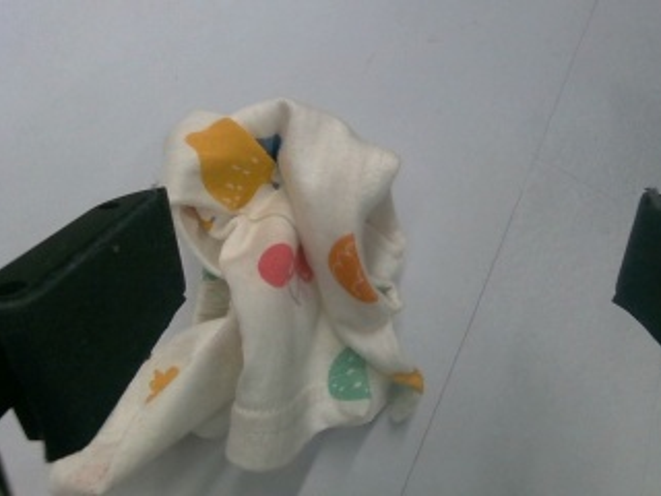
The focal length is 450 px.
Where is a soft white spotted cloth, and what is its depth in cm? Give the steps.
Location: (286, 366)
Endpoints: (201, 113), (241, 466)
Size in the image = √((241 − 201)² + (466 − 113)²) = 355 px
Actual size ≈ 10.3 cm
Distance from the camera = focal length × actual size ÷ size in the image = 450 × 10.3 ÷ 355 = 13.1 cm
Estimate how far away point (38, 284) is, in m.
0.06
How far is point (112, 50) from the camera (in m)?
0.23
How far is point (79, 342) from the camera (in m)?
0.06
